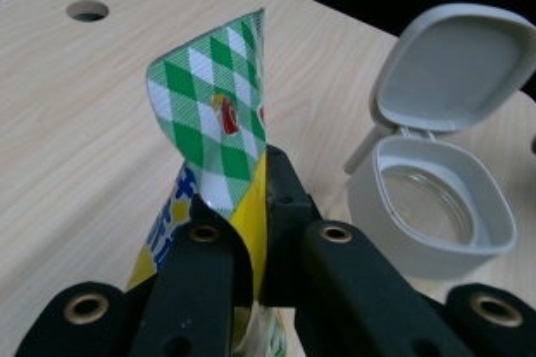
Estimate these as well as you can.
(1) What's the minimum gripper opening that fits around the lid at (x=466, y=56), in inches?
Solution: 3.0 inches
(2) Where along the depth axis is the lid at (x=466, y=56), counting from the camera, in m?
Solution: 0.204 metres
